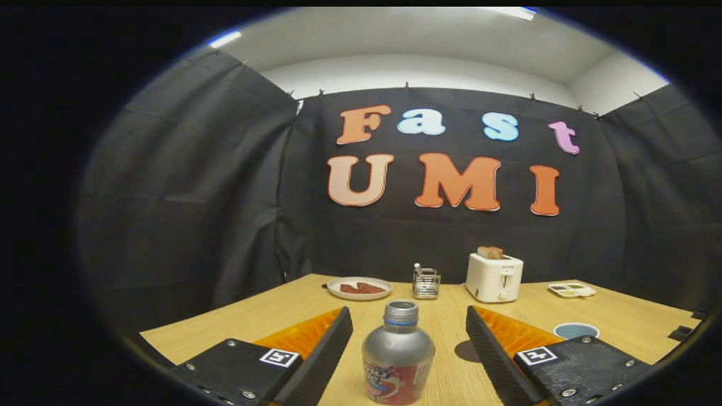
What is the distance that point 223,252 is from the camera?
2.534 feet

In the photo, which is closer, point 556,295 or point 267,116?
point 556,295

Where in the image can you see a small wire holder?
[426, 283]

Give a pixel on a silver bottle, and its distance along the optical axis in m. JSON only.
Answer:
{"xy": [397, 354], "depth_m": 0.156}

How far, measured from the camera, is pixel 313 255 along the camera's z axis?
0.975m

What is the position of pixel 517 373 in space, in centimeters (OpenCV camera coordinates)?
(5.2, 6.7, 4.3)

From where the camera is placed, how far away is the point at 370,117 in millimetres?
962

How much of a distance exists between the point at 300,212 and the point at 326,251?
0.225m

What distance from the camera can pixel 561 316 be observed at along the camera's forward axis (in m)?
0.330

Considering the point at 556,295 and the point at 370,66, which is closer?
the point at 556,295

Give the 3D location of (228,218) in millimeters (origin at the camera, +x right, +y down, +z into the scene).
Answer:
(-530, 50, 807)

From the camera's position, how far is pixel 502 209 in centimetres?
74.2

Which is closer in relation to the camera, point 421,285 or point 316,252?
point 421,285

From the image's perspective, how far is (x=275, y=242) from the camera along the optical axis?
99.6 centimetres

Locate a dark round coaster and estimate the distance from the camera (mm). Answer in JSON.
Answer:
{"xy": [467, 351], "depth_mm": 275}

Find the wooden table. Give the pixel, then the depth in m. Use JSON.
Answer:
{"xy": [262, 314], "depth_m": 0.459}

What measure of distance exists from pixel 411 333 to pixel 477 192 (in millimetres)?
750

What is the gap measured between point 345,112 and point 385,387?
1.099m

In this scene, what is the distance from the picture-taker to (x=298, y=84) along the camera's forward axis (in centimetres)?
123.7

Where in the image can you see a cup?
[575,330]

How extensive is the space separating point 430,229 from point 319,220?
462mm

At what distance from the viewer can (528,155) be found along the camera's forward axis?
0.734 metres

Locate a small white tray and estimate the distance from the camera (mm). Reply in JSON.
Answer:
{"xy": [571, 290], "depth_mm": 465}
